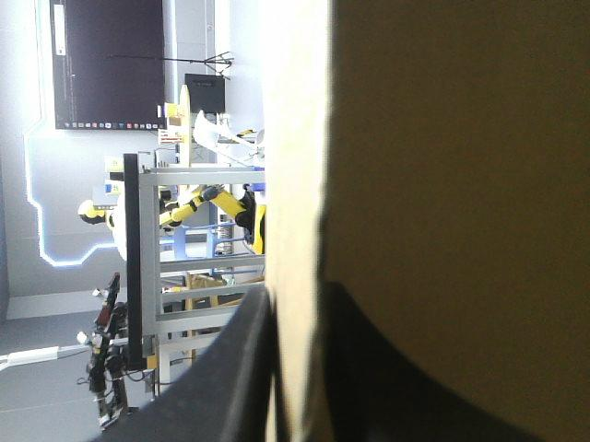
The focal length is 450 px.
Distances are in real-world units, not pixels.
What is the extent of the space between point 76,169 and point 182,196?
2.19 meters

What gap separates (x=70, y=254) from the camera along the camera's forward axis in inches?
209.06

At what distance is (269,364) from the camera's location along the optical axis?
0.10 metres

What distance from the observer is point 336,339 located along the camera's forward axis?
0.09 m

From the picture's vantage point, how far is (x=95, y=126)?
16.819 ft

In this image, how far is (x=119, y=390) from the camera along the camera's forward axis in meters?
2.10

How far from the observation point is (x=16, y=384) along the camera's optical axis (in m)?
4.21

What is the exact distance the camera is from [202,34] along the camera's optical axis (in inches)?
207.45

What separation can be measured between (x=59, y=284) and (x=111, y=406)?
12.348ft

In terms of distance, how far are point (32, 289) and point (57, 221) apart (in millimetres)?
862

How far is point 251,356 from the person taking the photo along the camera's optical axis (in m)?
0.08

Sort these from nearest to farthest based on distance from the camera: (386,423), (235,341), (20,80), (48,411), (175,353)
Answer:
(386,423), (235,341), (175,353), (48,411), (20,80)

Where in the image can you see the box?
[442,138]

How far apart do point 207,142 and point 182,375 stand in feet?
13.60

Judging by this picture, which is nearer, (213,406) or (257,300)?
(213,406)

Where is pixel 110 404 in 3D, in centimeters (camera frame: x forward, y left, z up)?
(210.1, 82.5, -94.4)

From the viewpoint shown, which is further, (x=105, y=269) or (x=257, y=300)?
(x=105, y=269)

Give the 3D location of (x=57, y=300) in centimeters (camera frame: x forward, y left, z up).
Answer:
(529.3, 268.4, -118.0)
